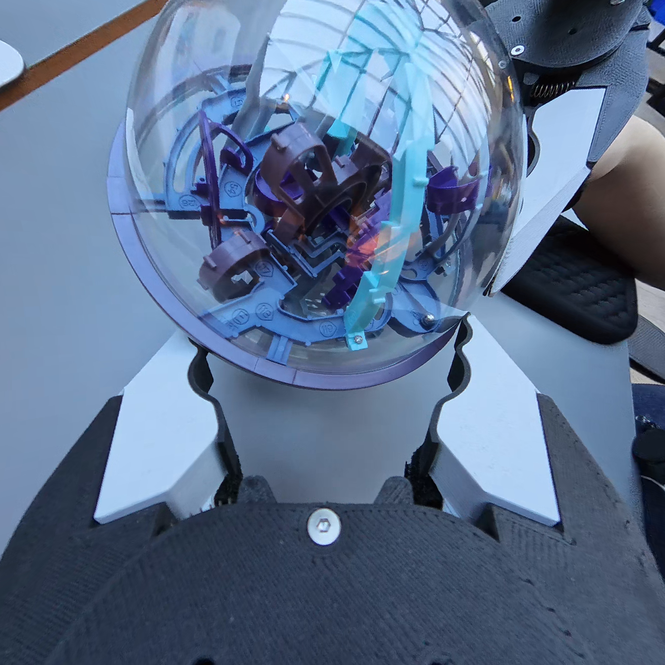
<question>Of the surface at (334, 460) and the surface at (358, 27), which lies nearer to the camera?</question>
<answer>surface at (358, 27)</answer>
<question>I want to know how far the surface at (427, 154) is from the camera. I need it in cm. Digits only.</question>
<answer>8.1</answer>
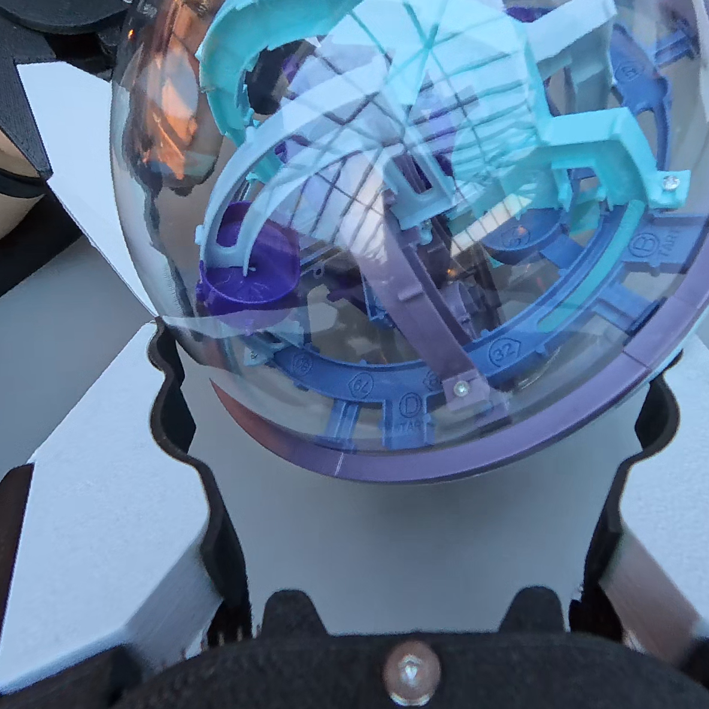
<question>Of the surface at (453, 608) and the surface at (401, 164), which lies nearer to the camera?</question>
<answer>surface at (401, 164)</answer>
<question>I want to know how far the surface at (137, 556) is from the camera. I need it in cm. Digits only.</question>
<answer>7.2</answer>
